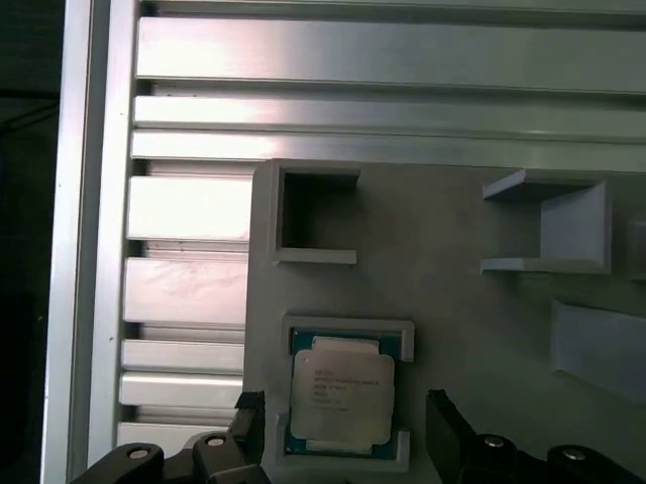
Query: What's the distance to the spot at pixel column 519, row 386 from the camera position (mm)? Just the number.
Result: 183
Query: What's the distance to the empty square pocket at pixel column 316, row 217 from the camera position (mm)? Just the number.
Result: 186
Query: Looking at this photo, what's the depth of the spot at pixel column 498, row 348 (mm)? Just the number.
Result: 183
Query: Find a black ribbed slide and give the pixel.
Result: Not in this picture
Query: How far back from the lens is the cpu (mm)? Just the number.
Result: 169
